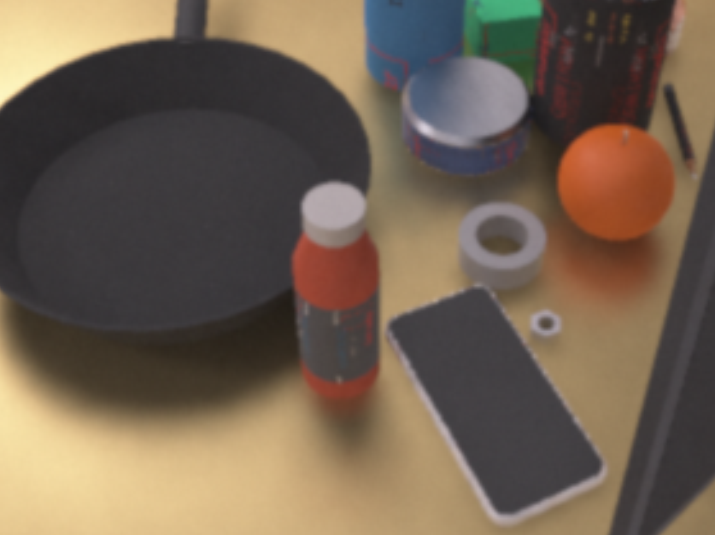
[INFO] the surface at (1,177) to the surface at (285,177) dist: 170 mm.
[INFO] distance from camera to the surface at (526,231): 727 mm.
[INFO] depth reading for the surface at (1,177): 756 mm.
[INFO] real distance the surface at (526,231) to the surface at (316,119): 158 mm.
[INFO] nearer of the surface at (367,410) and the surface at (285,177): The surface at (367,410).
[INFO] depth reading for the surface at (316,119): 782 mm.
